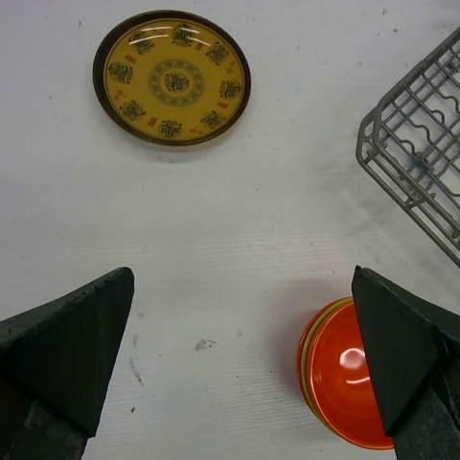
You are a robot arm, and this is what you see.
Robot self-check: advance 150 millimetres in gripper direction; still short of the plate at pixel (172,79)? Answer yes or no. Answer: yes
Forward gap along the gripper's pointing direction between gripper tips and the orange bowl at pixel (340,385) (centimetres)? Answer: 2.7 centimetres forward.
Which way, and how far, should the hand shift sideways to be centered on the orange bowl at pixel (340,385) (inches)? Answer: For the orange bowl at pixel (340,385): 2.9 inches to the right.
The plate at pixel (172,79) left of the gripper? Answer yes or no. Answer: yes
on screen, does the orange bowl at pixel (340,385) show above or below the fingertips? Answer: The orange bowl at pixel (340,385) appears below the fingertips in the picture.
